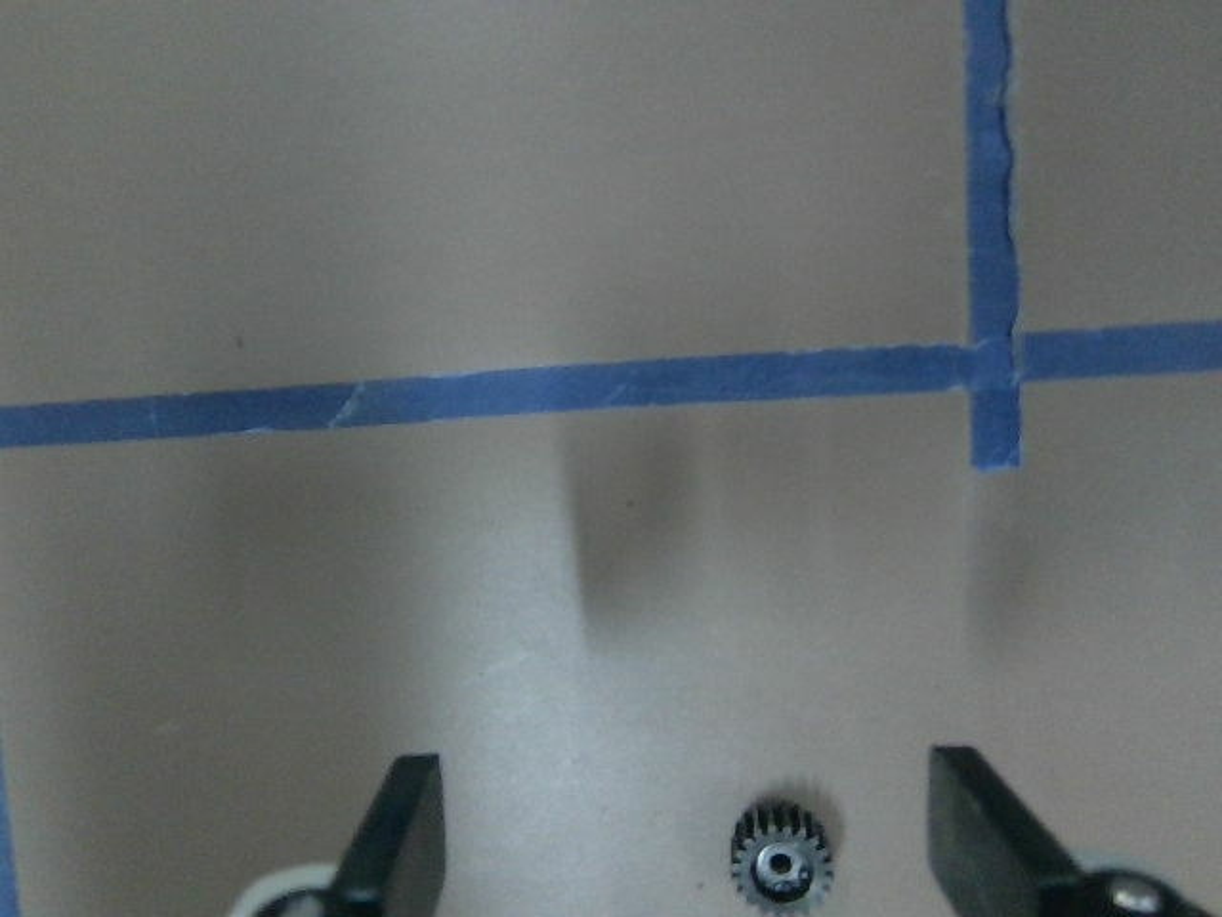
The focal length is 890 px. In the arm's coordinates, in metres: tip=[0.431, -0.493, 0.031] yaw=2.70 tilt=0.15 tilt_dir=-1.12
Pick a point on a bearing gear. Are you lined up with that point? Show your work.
Bearing gear: pixel (783, 874)
Spot straight below the gripper: (689, 713)
Offset right in the picture ≈ 0.020 m
Offset up in the picture ≈ -0.035 m
Picture right, in the arm's axes = (cos(yaw), sin(yaw)) = (cos(2.70), sin(2.70)) = (-0.904, 0.427)
Picture up, in the arm's axes = (-sin(yaw), cos(yaw)) = (-0.427, -0.904)
Move = offset right · picture right + offset up · picture up = 0.020 · (-0.904, 0.427) + (-0.035) · (-0.427, -0.904) = (-0.003, 0.040) m
Goal = tip + move = (0.431, -0.493) + (-0.003, 0.040) = (0.428, -0.453) m
Length of the move = √((-0.003)² + 0.040²) = 0.040 m
Lined up (within 0.02 m)? 0.040 ≥ 0.02, so no
